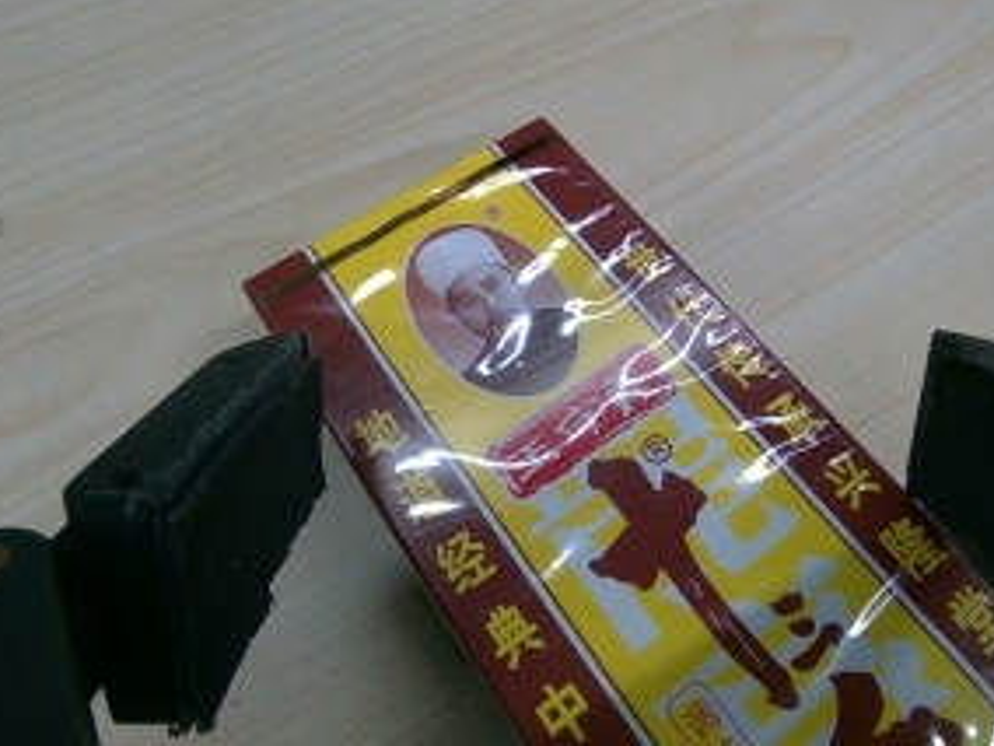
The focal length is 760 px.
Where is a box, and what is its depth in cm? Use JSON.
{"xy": [701, 586], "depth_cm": 9.8}
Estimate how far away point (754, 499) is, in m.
0.103
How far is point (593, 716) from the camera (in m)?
0.092
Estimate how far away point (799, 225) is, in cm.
15.2
